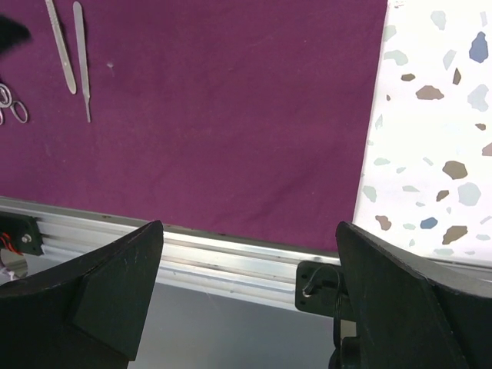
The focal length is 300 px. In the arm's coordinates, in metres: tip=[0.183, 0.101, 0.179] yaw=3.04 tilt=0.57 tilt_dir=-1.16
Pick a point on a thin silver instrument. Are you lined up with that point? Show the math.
Thin silver instrument: at (54, 18)
Spot straight below the gripper: (302, 146)
Error right in the image ~ -0.270 m
Error up in the image ~ 0.121 m
Image right, in the arm's axes = (cos(yaw), sin(yaw)) = (cos(3.04), sin(3.04)) = (-0.995, 0.101)
Image up, in the arm's axes = (-sin(yaw), cos(yaw)) = (-0.101, -0.995)
Move = error right * image right + error up * image up = -0.270 * (-0.995, 0.101) + 0.121 * (-0.101, -0.995) = (0.256, -0.148) m
Target = tip + move = (0.183, 0.101) + (0.256, -0.148) = (0.439, -0.047) m
Length of the move = sqrt(0.256**2 + (-0.148)**2) = 0.296 m
Lined up (within 0.02 m)? 0.296 >= 0.02, so no
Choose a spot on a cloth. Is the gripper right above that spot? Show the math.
Cloth: at (231, 104)
Spot straight below the gripper: (302, 146)
Error right in the image ~ -0.072 m
Error up in the image ~ 0.038 m
Image right, in the arm's axes = (cos(yaw), sin(yaw)) = (cos(3.04), sin(3.04)) = (-0.995, 0.101)
Image up, in the arm's axes = (-sin(yaw), cos(yaw)) = (-0.101, -0.995)
Move = error right * image right + error up * image up = -0.072 * (-0.995, 0.101) + 0.038 * (-0.101, -0.995) = (0.068, -0.045) m
Target = tip + move = (0.183, 0.101) + (0.068, -0.045) = (0.251, 0.056) m
Length of the move = sqrt(0.068**2 + (-0.045)**2) = 0.082 m
Lined up (within 0.02 m)? 0.082 >= 0.02, so no
